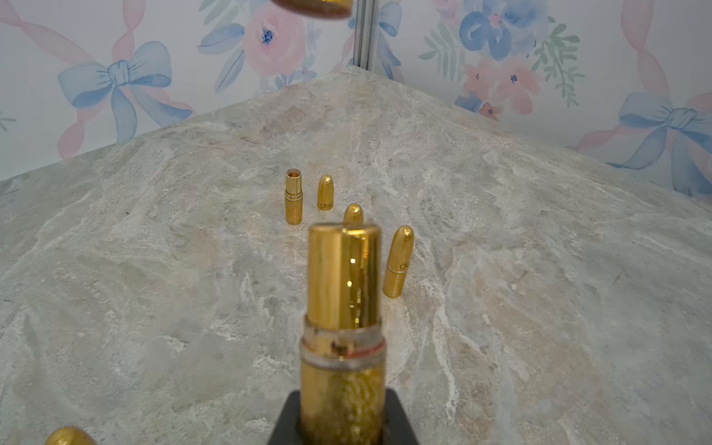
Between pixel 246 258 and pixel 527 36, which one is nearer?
pixel 246 258

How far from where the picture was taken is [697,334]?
342mm

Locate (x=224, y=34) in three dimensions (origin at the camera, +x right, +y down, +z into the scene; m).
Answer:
(-0.211, -0.282, 0.548)

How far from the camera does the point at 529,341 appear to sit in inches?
12.60

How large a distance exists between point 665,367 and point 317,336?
37.1 cm

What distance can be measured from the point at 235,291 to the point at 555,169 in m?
0.465

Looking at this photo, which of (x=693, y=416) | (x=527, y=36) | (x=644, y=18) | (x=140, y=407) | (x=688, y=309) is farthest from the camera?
(x=527, y=36)

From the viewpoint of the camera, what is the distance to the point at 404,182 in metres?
0.473

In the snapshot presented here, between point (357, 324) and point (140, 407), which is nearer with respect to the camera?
point (357, 324)

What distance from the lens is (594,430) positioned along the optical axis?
0.895 ft

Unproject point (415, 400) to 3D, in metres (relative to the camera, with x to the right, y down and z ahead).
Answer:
(0.043, 0.121, 0.273)

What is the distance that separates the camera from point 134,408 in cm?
24.9

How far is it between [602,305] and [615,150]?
0.342 meters

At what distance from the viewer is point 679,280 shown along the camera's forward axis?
1.279ft

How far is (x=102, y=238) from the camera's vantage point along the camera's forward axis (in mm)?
355

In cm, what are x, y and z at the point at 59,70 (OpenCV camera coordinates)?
(-36.4, -17.5, 41.3)

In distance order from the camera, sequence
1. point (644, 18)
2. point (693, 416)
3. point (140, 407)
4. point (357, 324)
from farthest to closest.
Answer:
point (644, 18), point (693, 416), point (140, 407), point (357, 324)

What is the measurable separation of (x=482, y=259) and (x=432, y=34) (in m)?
0.490

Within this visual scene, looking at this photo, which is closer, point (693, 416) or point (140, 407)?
point (140, 407)

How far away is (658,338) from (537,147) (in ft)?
1.019

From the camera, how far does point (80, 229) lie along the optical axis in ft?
1.184

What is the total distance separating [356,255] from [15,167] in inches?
21.91

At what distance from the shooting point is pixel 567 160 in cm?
54.6
